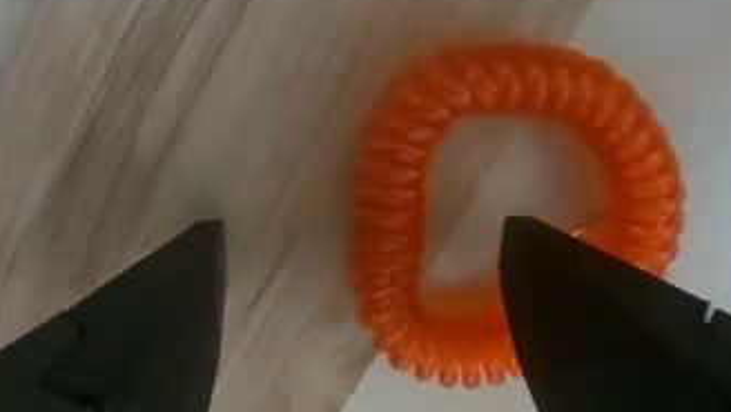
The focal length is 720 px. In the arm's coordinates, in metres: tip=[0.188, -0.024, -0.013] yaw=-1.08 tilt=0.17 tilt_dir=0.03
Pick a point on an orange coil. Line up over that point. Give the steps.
Orange coil: at (442, 328)
Going straight down, the gripper lands at: (372, 250)
Error right in the image ≈ 0.011 m
Error up in the image ≈ -0.014 m
Image right, in the arm's axes = (cos(yaw), sin(yaw)) = (cos(-1.08), sin(-1.08)) = (0.471, -0.882)
Image up, in the arm's axes = (-sin(yaw), cos(yaw)) = (0.882, 0.471)
Move = error right * image right + error up * image up = 0.011 * (0.471, -0.882) + (-0.014) * (0.882, 0.471) = (-0.007, -0.016) m
New position = tip + move = (0.188, -0.024) + (-0.007, -0.016) = (0.181, -0.040) m
Distance to move = sqrt((-0.007)^2 + (-0.016)^2) = 0.017 m
Lined up already (within 0.02 m)? 0.017 < 0.02, so yes
